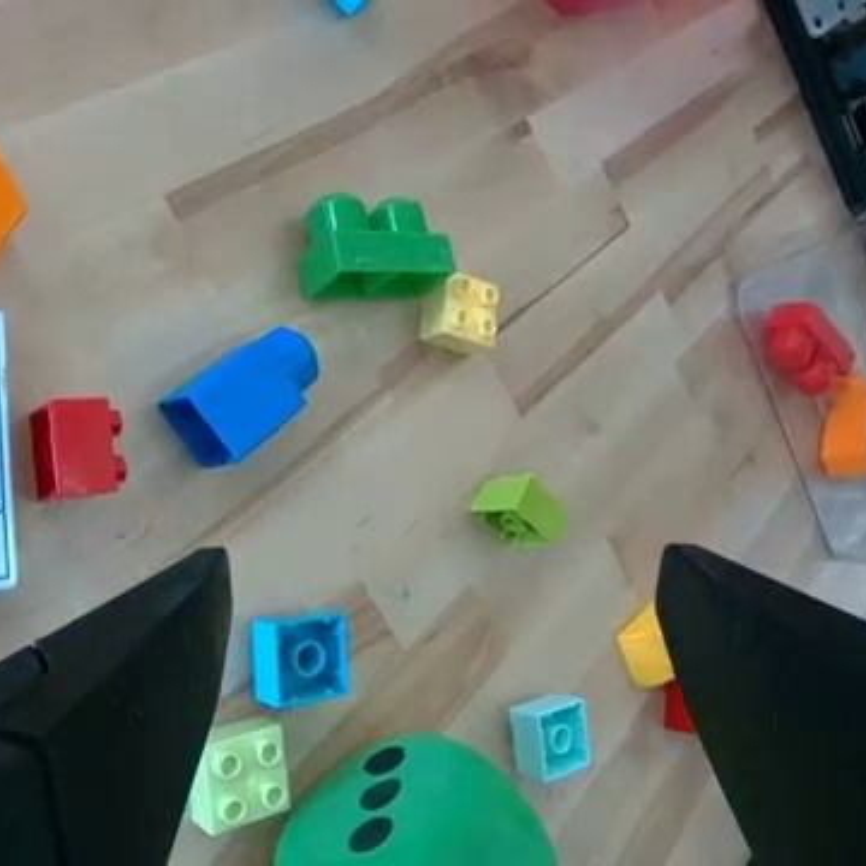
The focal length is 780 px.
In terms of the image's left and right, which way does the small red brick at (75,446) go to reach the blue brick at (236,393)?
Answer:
right
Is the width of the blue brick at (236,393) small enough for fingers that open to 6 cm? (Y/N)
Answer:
Y
